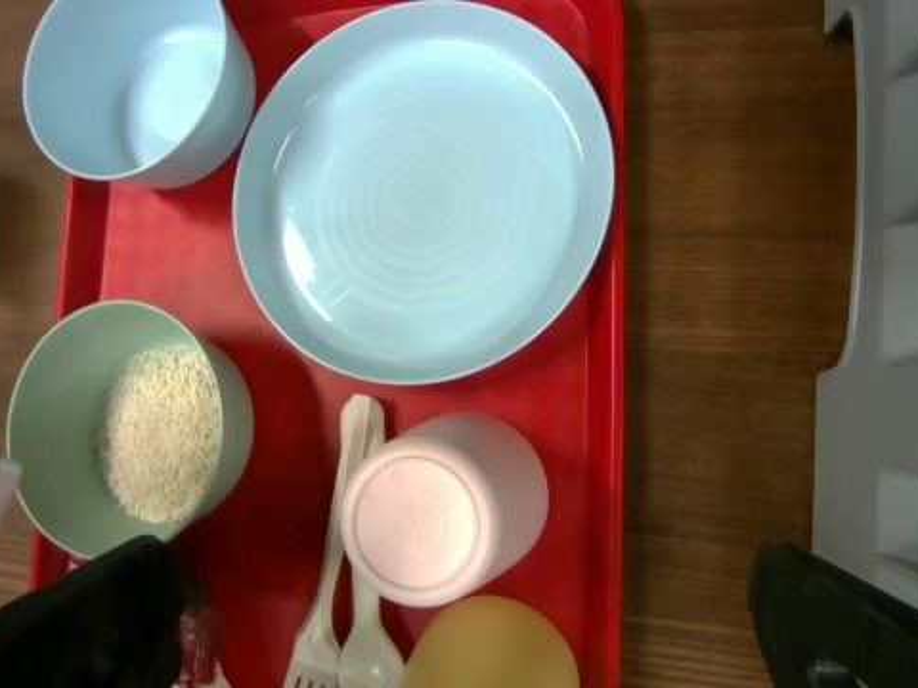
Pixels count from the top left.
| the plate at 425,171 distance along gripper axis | 24.5 centimeters |
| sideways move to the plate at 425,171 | Left: 2.1 centimeters |
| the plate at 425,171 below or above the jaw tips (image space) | Above |
